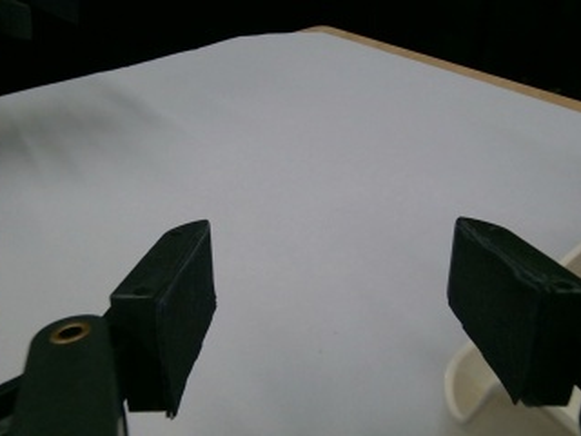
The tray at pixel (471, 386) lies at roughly 14 centimeters from the camera.
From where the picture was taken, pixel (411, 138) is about 35 centimeters away.
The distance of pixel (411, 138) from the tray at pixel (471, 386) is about 26 centimeters.
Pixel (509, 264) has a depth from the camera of 7 centimeters.
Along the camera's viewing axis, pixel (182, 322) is 7 centimeters out.
